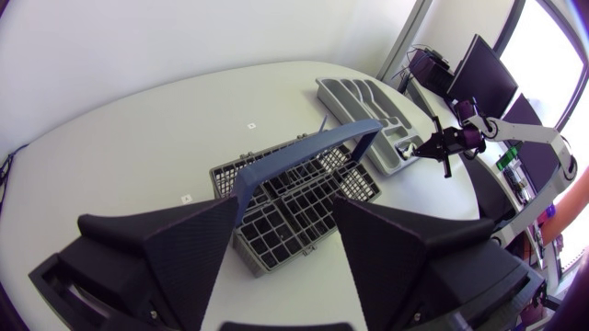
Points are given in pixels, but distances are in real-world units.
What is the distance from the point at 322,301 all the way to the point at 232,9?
2.371 ft

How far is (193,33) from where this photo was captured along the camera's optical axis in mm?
477

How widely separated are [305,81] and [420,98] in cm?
89.1

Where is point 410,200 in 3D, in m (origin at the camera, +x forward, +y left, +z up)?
(0.465, -0.327, -0.133)

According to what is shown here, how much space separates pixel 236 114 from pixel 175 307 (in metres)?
0.491

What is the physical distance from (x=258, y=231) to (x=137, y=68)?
53.3 cm

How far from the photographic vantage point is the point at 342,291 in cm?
29.3

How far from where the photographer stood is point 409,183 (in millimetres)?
504

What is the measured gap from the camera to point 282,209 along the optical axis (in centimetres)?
25.5

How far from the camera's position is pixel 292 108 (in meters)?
0.577

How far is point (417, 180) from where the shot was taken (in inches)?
20.51

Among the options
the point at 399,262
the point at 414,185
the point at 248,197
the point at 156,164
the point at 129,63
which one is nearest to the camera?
the point at 399,262

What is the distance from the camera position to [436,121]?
1.452 feet

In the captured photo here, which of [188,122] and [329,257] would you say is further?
[188,122]

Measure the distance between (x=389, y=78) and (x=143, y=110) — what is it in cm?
103.4

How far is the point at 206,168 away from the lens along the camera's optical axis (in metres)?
0.388

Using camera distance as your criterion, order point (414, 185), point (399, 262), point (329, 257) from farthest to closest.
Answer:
point (414, 185) → point (329, 257) → point (399, 262)

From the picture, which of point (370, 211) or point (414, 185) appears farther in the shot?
point (414, 185)

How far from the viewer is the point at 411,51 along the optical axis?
45.41 inches

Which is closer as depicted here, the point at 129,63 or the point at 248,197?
the point at 248,197

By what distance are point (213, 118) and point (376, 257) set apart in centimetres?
47.9

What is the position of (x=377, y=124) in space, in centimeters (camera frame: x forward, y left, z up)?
(25.6, -12.2, 3.4)

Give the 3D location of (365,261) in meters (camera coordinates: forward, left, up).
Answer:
(0.069, -0.031, -0.044)
